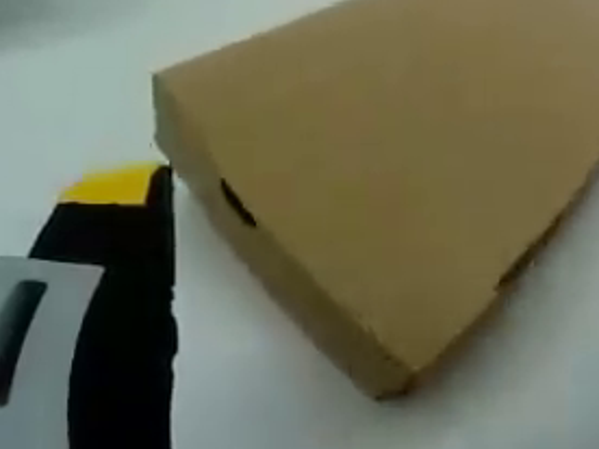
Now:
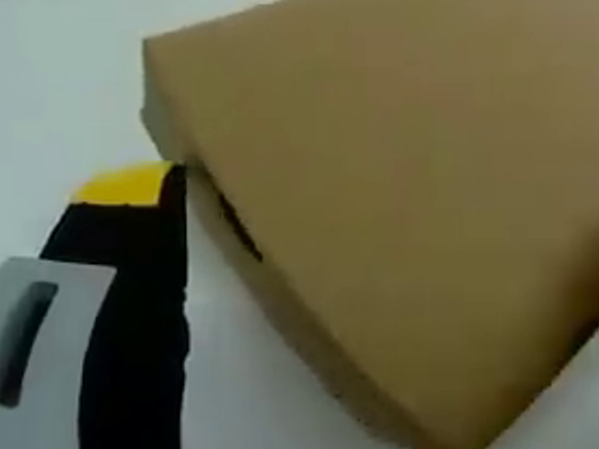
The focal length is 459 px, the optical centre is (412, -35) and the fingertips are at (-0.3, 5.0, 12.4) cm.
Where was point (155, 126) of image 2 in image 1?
[169, 150]
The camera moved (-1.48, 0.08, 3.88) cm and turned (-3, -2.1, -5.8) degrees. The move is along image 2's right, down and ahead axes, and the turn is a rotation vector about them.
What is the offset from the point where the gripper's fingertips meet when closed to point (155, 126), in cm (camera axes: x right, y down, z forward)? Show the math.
In image 1: (169, 150)
Lens distortion: too large to triangulate
Estimated depth ≈ 13.6 cm
Right of the camera ≈ -9.1 cm
Down from the camera ≈ 5.7 cm
From the fingertips = (right, down, depth) - fingertips = (-9.1, 5.7, 13.6) - (-0.3, 5.0, 12.4) = (-8.8, 0.7, 1.2) cm
Between the fingers? no
